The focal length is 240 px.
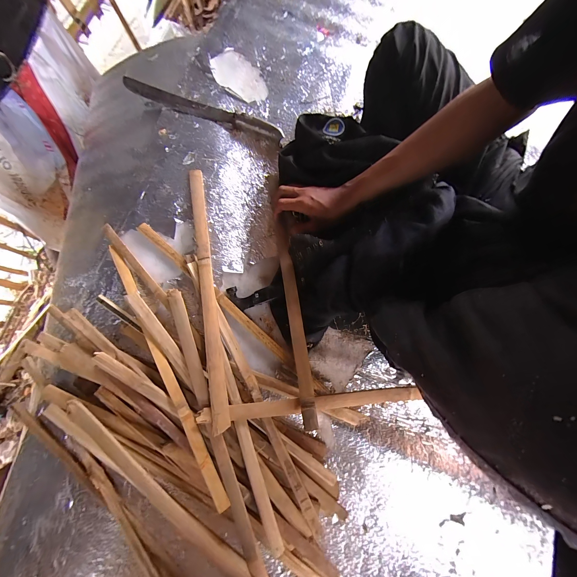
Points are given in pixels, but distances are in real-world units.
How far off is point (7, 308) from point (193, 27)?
5.874ft

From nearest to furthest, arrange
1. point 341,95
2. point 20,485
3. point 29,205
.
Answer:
point 20,485, point 341,95, point 29,205

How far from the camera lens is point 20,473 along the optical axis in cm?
41.4

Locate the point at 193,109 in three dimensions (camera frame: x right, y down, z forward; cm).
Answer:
(-22.6, -42.6, 57.6)

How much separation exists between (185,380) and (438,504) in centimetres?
50.0

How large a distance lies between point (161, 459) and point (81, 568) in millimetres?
195

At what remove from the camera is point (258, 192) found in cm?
56.3

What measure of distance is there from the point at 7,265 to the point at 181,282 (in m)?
1.186

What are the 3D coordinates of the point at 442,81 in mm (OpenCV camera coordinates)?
(323, -434, 508)

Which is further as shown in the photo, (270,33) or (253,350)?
(270,33)

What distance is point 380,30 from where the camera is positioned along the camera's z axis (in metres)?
0.744

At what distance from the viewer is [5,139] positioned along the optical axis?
68.9 cm

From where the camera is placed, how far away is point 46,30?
70.9 centimetres

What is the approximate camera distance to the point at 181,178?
1.720 feet

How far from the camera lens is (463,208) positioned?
38.7cm

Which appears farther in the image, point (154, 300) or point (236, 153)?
point (236, 153)

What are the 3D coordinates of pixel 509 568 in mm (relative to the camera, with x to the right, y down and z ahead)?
(376, 475, 411)

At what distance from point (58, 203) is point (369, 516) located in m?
1.366

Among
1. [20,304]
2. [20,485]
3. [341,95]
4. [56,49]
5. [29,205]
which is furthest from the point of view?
[20,304]

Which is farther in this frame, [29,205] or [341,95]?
[29,205]

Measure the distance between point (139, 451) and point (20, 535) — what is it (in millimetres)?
228

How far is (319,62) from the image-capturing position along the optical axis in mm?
658

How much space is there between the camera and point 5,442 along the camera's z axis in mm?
1036
